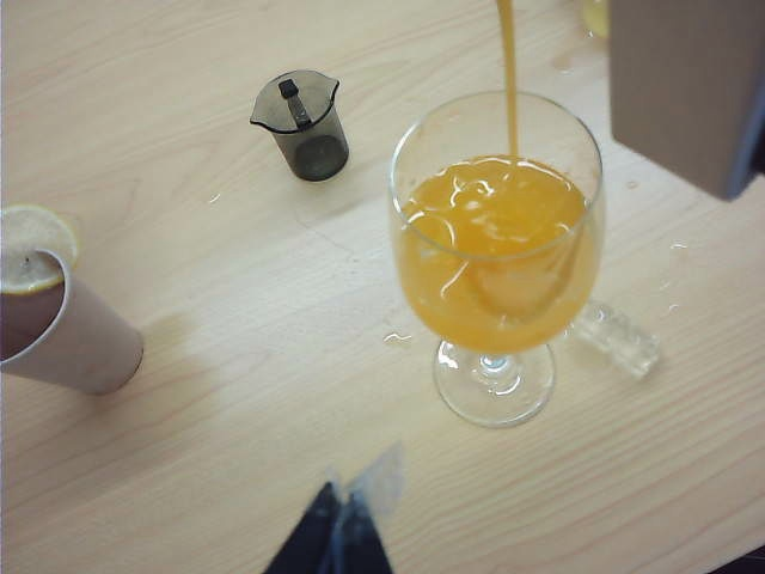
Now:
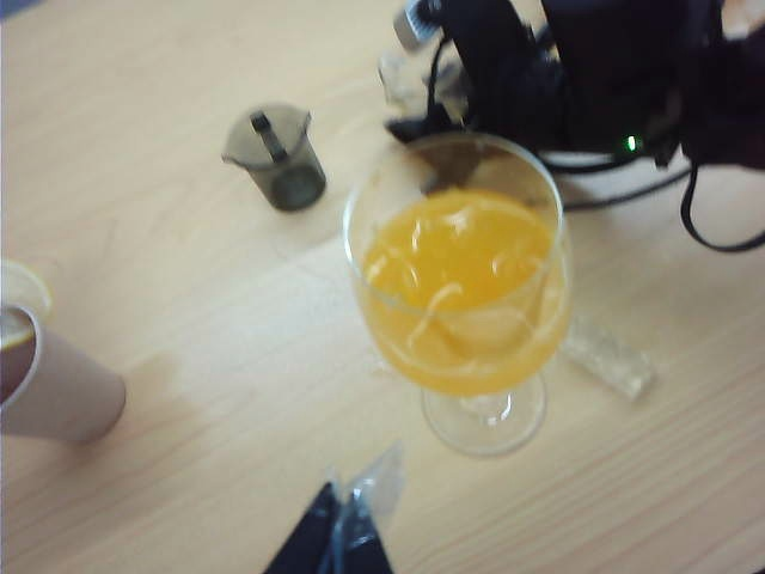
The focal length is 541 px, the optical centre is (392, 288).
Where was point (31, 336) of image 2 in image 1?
[59, 282]
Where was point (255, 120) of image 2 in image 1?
[283, 85]
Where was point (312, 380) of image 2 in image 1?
[327, 345]
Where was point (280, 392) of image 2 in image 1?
[295, 355]
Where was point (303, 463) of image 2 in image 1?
[314, 423]
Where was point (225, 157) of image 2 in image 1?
[253, 120]
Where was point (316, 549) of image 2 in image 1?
on the gripper
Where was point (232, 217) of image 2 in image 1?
[254, 183]
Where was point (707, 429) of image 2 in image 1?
[712, 412]
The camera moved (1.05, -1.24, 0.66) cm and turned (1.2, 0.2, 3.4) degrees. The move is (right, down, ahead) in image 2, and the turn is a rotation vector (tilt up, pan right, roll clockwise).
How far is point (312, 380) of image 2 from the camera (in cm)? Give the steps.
In image 1: (327, 345)
Lens distortion: small
Without the rotation = (327, 345) rotated by (-1.2, -0.2, -3.4) degrees = (329, 360)
Disparity in y = 360 - 380 = -20 px
Pixels from centre = 360 - 288 = 72 px
Depth = (focal length · move down - pixels from centre · move ahead) / disparity = (541 · (-1.24) - 72 · 0.66) / (-20) = (-670.84 - 47.52) / (-20) = -718.36 / (-20) = 35.9 cm
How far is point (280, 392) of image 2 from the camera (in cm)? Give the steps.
In image 1: (295, 355)
Lens distortion: small
Without the rotation = (295, 355) rotated by (-1.2, -0.2, -3.4) degrees = (297, 372)
Disparity in y = 372 - 392 = -20 px
Pixels from centre = 372 - 288 = 84 px
Depth = (focal length · move down - pixels from centre · move ahead) / disparity = (541 · (-1.24) - 84 · 0.66) / (-20) = (-670.84 - 55.44) / (-20) = -726.28 / (-20) = 36.3 cm
